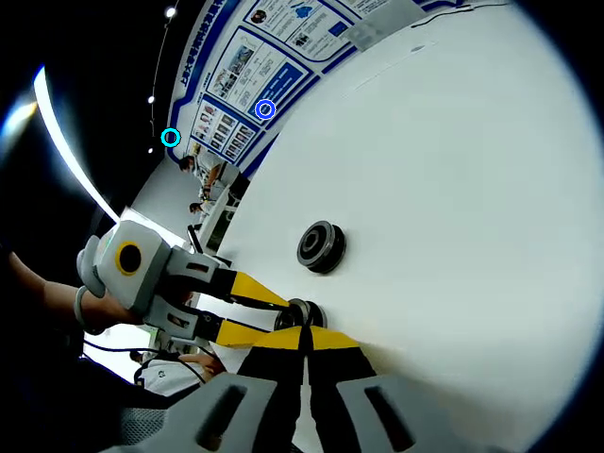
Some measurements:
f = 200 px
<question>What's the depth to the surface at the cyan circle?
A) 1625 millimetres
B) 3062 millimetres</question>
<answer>B)</answer>
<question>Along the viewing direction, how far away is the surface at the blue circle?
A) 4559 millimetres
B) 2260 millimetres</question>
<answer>B)</answer>
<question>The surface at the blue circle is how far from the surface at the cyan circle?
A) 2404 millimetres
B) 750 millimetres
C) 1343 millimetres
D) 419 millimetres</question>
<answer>A)</answer>
